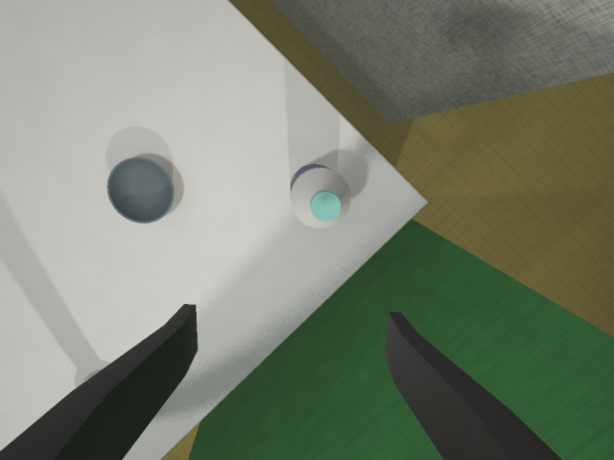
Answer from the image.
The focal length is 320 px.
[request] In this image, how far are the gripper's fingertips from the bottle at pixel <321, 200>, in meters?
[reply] ~0.196 m
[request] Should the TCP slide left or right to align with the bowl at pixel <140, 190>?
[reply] left
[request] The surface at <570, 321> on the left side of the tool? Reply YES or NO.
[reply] NO
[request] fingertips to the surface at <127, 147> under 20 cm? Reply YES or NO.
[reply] NO
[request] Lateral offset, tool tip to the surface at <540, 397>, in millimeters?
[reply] right 280 mm
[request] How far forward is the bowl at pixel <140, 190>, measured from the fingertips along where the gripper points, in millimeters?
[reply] ~342 mm
